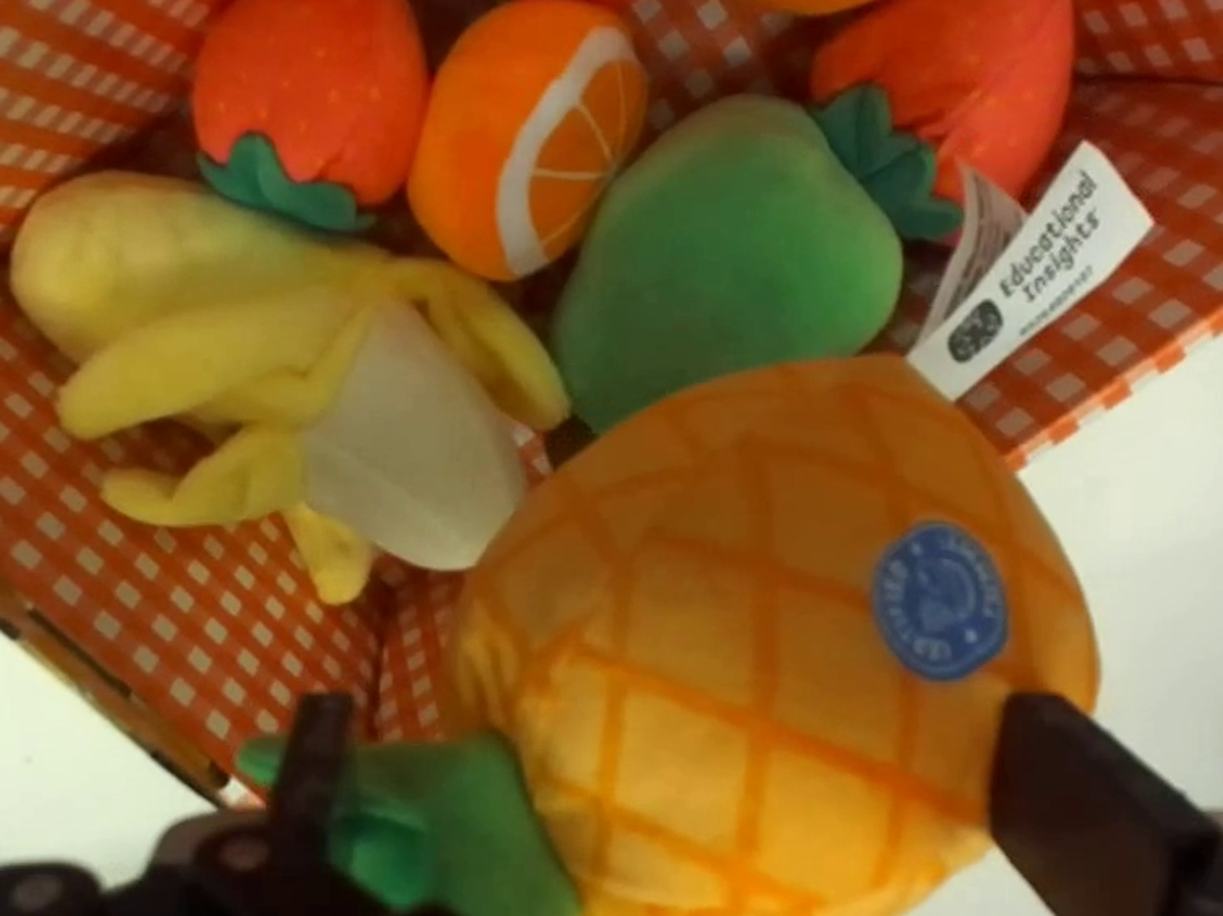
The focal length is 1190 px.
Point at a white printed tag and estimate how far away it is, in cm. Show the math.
Pixel: (1087, 227)
Edges: (1000, 255), (1065, 310)
Size in the image = √((1065 − 1000)² + (310 − 255)²) = 85 px
True size ≈ 1.6 cm
Depth = focal length × true size / size in the image = 1190 × 1.6 / 85 = 22.4 cm
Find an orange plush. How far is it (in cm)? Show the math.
Pixel: (308, 94)
Edges: (192, 112), (422, 112)
Size in the image = 422 − 192 = 230 px
True size ≈ 4.8 cm
Depth = focal length × true size / size in the image = 1190 × 4.8 / 230 = 24.8 cm
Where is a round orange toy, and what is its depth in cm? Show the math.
Pixel: (539, 94)
Edges: (436, 77), (608, 182)
Size in the image = √((608 − 436)² + (182 − 77)²) = 202 px
True size ≈ 4.1 cm
Depth = focal length × true size / size in the image = 1190 × 4.1 / 202 = 24.2 cm
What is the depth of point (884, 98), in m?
0.233
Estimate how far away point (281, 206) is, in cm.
25.1
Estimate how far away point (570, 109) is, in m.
0.234
